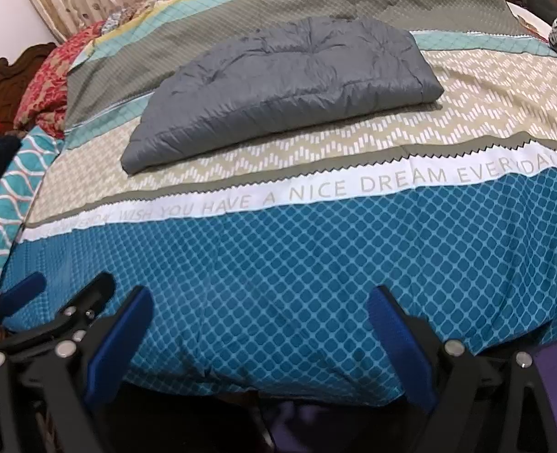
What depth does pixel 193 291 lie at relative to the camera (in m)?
0.284

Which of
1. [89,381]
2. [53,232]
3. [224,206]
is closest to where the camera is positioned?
[89,381]

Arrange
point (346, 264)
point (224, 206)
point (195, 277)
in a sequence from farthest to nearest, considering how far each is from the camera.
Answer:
point (224, 206), point (195, 277), point (346, 264)

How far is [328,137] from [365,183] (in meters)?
0.094

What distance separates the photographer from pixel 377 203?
0.900 feet

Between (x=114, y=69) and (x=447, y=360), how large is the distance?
0.969m

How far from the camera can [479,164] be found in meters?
0.245

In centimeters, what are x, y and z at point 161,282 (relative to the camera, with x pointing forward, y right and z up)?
(30.5, -13.5, -6.6)

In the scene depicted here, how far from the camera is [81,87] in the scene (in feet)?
2.237

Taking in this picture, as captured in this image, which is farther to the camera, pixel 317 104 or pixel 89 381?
pixel 317 104

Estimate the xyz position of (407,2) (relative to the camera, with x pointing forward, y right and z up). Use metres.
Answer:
(0.477, 0.331, 0.539)

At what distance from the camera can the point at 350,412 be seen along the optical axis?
590mm

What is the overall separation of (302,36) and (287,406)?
84.0 cm

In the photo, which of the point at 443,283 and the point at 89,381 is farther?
the point at 443,283

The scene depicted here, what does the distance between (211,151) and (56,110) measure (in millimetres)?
766

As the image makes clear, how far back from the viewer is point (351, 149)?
320 mm

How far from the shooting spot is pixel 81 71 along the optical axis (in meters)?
0.671

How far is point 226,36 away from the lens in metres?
0.579

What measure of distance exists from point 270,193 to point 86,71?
85.4 cm

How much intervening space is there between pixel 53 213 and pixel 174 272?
0.468 m

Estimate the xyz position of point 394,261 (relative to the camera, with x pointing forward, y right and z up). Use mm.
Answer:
(238, 104, -32)

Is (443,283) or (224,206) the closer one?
(443,283)

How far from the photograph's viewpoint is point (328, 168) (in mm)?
318
